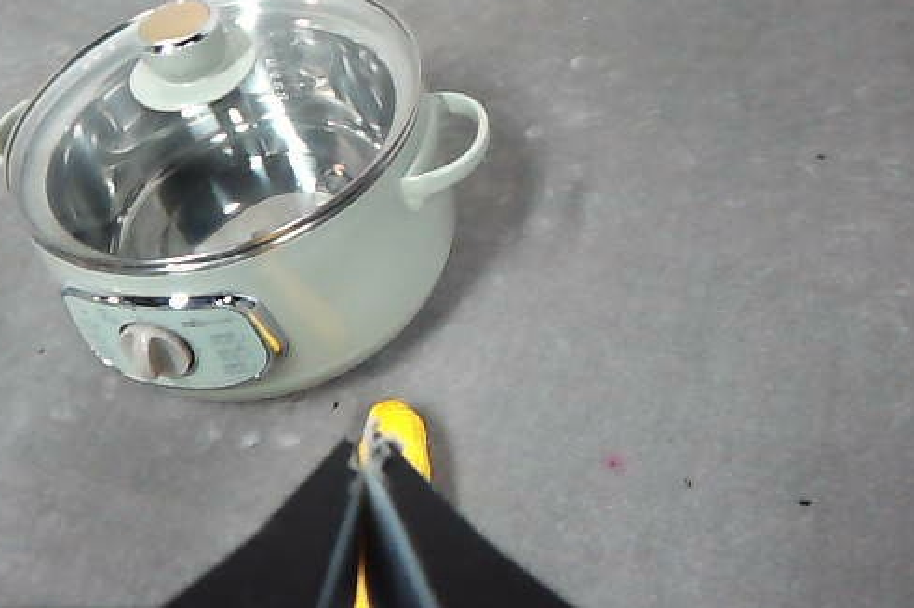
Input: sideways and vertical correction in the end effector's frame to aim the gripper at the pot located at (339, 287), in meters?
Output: It's 0.017 meters left and 0.079 meters down.
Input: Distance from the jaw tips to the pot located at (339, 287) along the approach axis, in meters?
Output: 0.287 meters forward.
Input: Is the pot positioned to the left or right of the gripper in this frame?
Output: Going by the photo, left.
